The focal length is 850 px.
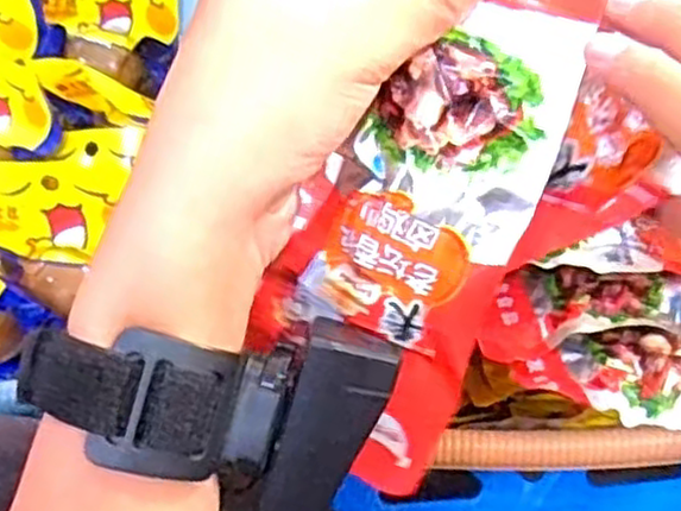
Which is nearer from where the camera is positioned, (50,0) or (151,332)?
(151,332)

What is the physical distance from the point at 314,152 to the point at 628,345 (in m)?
0.147

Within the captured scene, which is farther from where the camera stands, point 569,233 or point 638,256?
point 638,256

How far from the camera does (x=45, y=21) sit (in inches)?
17.20

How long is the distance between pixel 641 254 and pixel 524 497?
0.445 feet

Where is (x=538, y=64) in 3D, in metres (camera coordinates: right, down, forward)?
(0.058, -0.055, 0.247)

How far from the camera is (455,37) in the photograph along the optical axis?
0.253m

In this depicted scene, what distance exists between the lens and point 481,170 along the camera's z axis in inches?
9.88

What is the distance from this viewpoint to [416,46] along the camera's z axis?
0.798 ft

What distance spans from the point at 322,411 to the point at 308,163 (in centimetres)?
7.1

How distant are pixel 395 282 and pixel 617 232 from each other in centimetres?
11.1

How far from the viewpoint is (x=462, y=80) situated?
0.821 feet

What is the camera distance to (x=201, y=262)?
8.64 inches

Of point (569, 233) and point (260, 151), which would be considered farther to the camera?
point (569, 233)

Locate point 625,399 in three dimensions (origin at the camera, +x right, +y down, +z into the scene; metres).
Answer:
(0.098, 0.049, 0.281)

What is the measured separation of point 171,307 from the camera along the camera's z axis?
21.9 centimetres

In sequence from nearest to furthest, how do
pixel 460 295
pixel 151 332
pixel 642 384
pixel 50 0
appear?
pixel 151 332 < pixel 460 295 < pixel 642 384 < pixel 50 0

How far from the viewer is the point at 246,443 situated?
24.3cm

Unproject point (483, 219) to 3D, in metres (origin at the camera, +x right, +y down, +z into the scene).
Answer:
(0.043, -0.011, 0.255)

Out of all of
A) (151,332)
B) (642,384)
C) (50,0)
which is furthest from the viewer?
(50,0)

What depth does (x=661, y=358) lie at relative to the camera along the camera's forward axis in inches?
11.53

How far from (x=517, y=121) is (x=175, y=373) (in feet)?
0.392

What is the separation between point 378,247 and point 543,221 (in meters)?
0.053
